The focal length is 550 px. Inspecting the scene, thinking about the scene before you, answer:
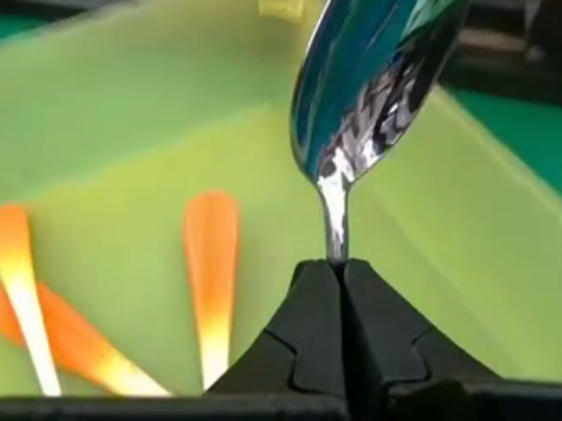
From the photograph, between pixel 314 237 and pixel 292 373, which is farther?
pixel 314 237

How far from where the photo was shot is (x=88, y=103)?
22.5 cm

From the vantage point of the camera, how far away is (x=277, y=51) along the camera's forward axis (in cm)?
24.6

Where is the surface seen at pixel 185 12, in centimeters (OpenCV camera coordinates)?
(-3.9, -8.1, 22.0)

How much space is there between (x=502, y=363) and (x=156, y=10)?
18.4cm

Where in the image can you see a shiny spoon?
(390, 25)

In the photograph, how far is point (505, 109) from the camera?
27.2cm

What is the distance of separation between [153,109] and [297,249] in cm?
9.1

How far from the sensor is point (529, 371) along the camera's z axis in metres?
0.188

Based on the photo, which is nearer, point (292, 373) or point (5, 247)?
point (292, 373)

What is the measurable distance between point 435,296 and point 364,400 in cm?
13.6

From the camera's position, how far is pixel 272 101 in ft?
0.864

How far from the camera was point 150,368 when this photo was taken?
0.191m

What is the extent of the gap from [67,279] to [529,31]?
24.8 cm

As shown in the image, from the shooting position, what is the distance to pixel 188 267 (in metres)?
0.210

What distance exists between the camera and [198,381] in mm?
189

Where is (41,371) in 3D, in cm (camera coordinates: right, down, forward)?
(-8.1, 5.4, 18.3)

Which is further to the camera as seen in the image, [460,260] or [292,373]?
[460,260]
